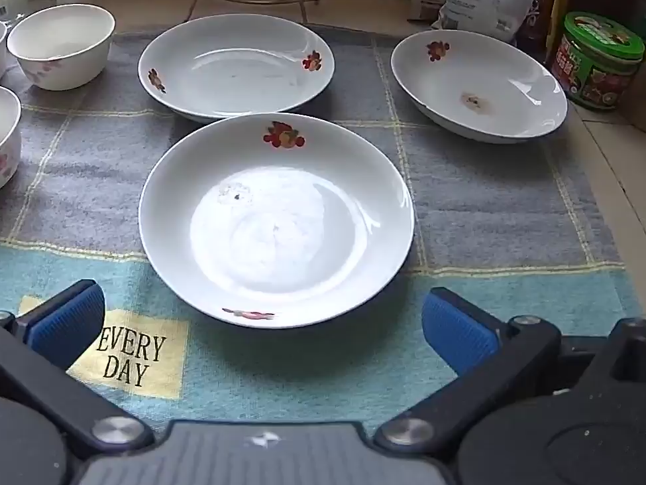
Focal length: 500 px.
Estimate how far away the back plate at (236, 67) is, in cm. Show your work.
Real size ≈ 18.3 cm
Edge pixels: (140, 78), (331, 51)
Apparent size = √((331 − 140)² + (78 − 51)²) = 193 px
Depth = focal length × real size ÷ apparent size = 500 × 18.3 ÷ 193 = 47.4 cm
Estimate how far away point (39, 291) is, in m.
0.303
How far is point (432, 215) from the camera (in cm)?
36.1
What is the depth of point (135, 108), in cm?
44.5
